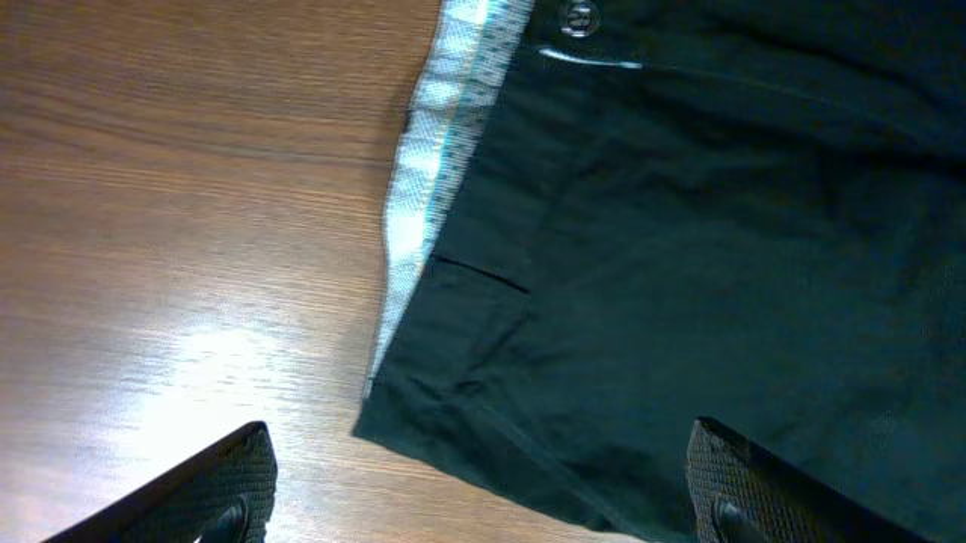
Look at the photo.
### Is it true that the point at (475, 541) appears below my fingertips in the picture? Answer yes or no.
yes

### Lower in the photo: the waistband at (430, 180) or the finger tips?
the finger tips

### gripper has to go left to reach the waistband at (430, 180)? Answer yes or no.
yes

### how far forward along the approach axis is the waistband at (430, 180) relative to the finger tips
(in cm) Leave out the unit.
16.6

